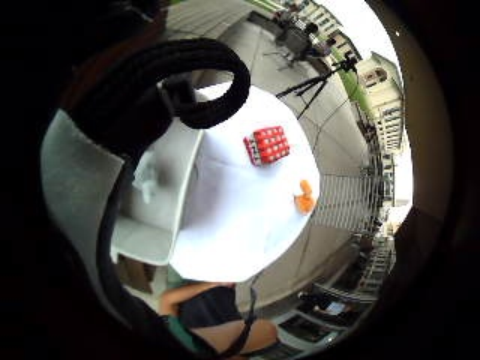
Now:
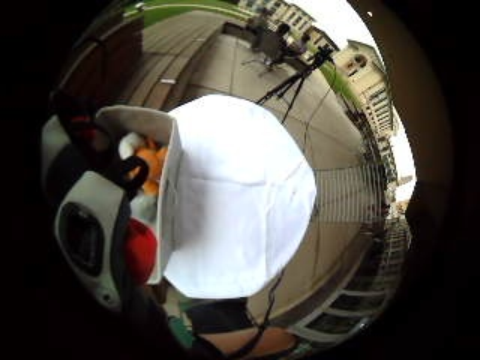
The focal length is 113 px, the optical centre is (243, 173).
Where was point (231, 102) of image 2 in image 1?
[255, 93]
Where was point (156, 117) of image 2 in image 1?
moved
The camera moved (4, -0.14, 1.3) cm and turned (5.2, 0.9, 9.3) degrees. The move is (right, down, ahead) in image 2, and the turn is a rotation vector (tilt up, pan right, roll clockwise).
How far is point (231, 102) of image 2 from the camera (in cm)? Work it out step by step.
In image 1: (255, 93)
Lens distortion: too large to triangulate
Depth: about 50.3 cm
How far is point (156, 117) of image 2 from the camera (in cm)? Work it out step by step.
In image 1: it moved, so can't triangulate
Depth: about 22.4 cm
